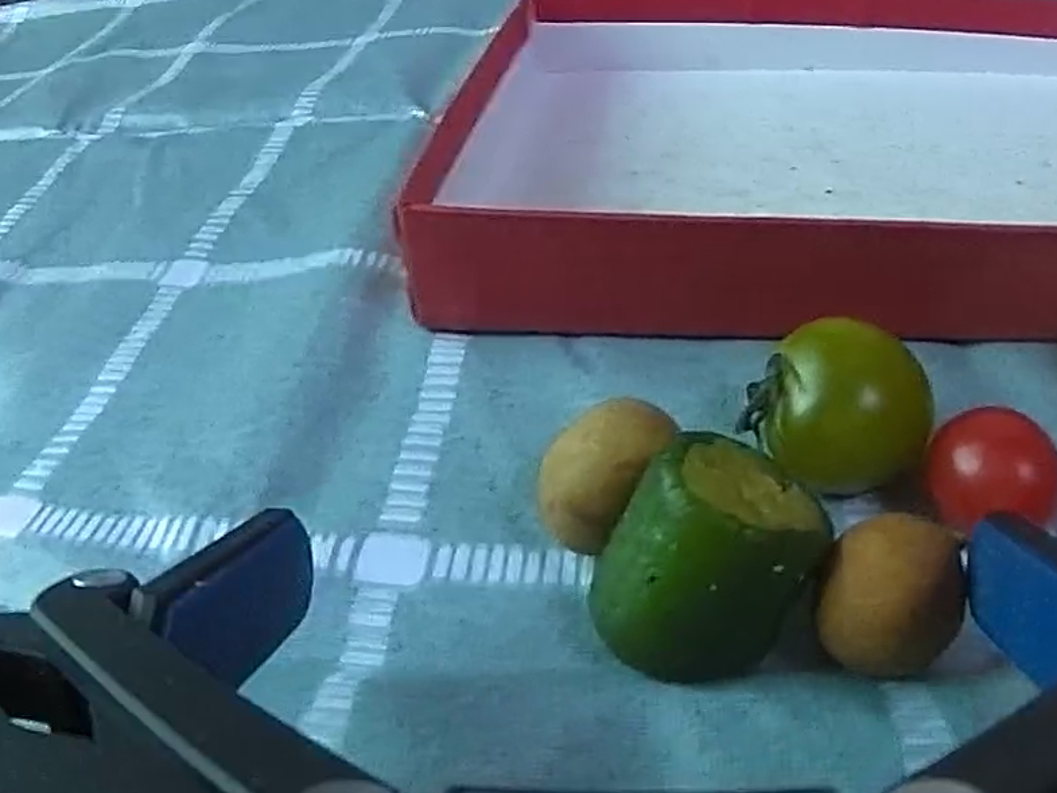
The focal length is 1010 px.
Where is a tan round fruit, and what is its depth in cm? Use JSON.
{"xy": [591, 465], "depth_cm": 17.6}
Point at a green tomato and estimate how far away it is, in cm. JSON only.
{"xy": [839, 409], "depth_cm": 18.1}
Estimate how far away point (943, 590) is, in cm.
14.1
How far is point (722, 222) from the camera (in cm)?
21.8
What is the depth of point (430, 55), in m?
0.41
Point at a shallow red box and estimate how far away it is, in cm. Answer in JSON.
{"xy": [749, 160], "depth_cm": 31.2}
